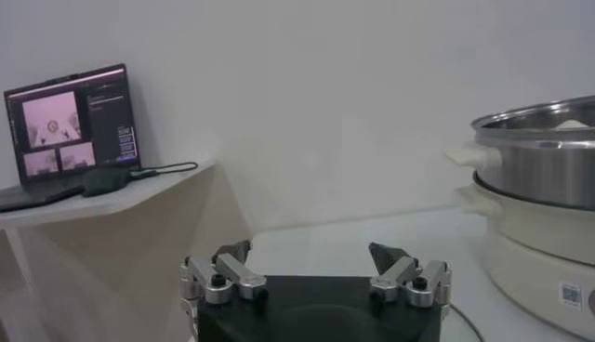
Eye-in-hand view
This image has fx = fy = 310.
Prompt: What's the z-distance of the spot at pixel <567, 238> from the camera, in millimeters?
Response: roughly 297 millimeters

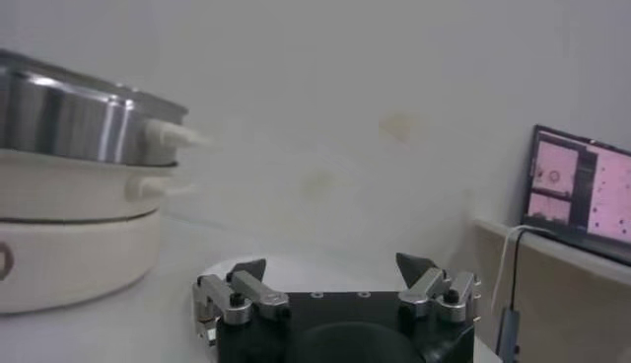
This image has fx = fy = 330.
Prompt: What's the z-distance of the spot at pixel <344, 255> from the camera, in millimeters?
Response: roughly 768 millimeters

